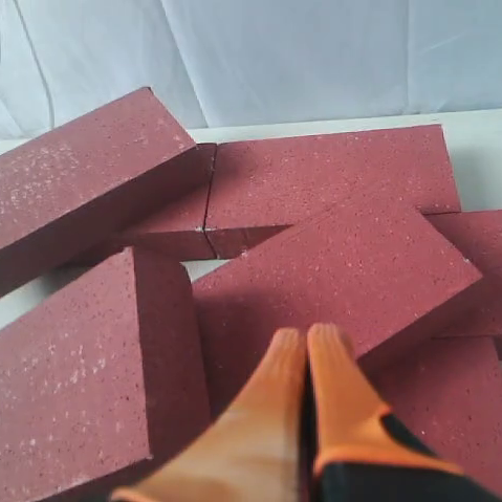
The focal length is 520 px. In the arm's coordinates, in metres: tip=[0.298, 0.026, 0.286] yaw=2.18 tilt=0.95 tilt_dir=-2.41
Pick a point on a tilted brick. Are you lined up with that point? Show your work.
Tilted brick: at (344, 270)
Where the gripper would land if lowered vertically: (364, 500)
Error right in the picture ≈ -0.006 m
Error up in the picture ≈ 0.145 m
Picture right, in the arm's axes = (cos(yaw), sin(yaw)) = (cos(2.18), sin(2.18)) = (-0.572, 0.820)
Picture up, in the arm's axes = (-sin(yaw), cos(yaw)) = (-0.820, -0.572)
Move = error right · picture right + error up · picture up = -0.006 · (-0.572, 0.820) + 0.145 · (-0.820, -0.572) = (-0.115, -0.088) m
Goal = tip + move = (0.298, 0.026) + (-0.115, -0.088) = (0.183, -0.062) m
Distance to move = √((-0.115)² + (-0.088)²) = 0.145 m
Lined up (within 0.02 m)? 0.145 ≥ 0.02, so no
